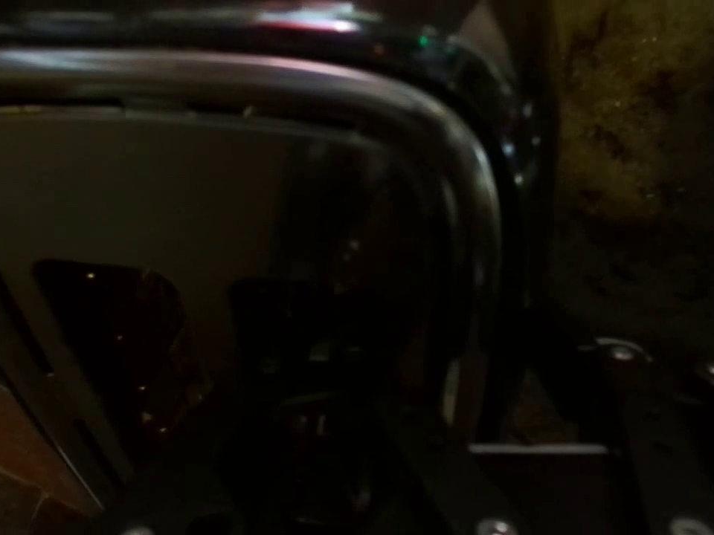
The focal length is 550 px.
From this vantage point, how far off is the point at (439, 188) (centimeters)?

About 11.0 centimeters.

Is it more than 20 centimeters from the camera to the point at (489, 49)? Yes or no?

No.

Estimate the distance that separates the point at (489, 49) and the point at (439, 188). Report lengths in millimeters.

About 28 millimeters.

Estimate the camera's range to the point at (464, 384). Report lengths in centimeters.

About 14.6 centimeters.

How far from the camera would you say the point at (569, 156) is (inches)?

About 11.9 inches.

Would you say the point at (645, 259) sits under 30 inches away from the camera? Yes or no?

Yes.

